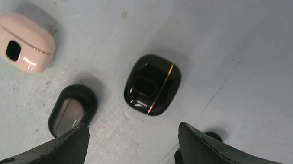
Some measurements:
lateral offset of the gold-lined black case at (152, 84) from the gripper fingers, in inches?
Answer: 0.7 in to the right
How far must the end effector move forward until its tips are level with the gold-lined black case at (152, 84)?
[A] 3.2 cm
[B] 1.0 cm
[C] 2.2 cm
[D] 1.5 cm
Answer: A
